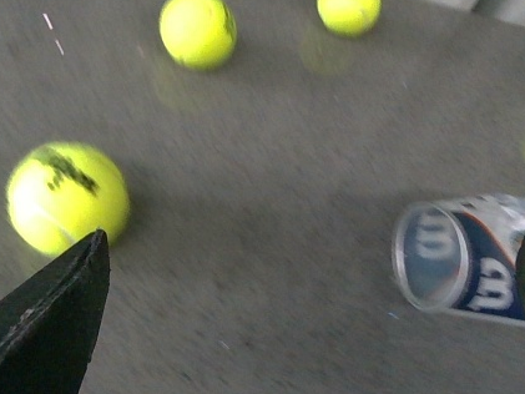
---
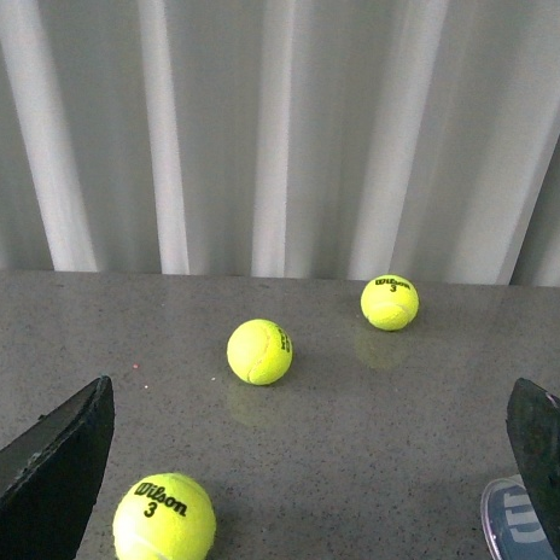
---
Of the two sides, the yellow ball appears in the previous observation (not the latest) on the left.
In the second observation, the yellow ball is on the left.
